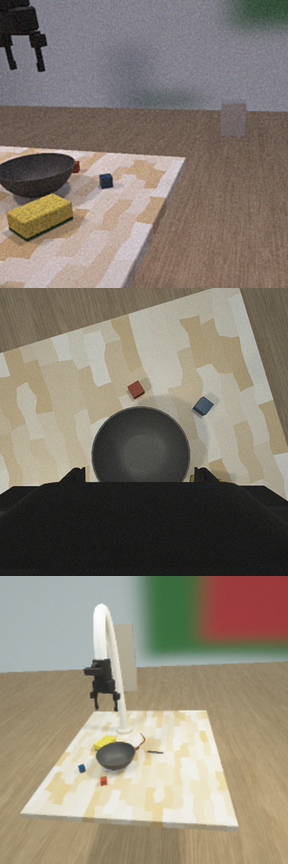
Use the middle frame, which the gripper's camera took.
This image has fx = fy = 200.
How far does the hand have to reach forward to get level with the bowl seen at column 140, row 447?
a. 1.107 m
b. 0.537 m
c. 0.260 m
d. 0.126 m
c.
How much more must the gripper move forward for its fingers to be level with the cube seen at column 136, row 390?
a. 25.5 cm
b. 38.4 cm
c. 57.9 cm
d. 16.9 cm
a.
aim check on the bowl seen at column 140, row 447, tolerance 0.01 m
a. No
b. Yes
a.
